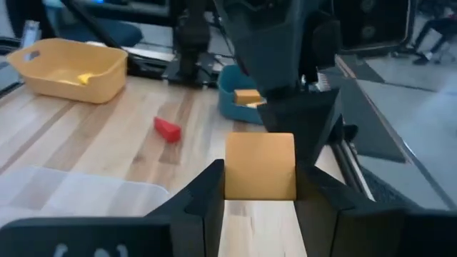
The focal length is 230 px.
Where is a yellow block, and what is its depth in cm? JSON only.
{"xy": [259, 152], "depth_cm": 10.2}
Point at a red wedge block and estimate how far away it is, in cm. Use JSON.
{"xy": [168, 129], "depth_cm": 45.4}
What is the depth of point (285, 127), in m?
0.156
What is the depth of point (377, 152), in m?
1.966
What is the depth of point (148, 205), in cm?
35.5
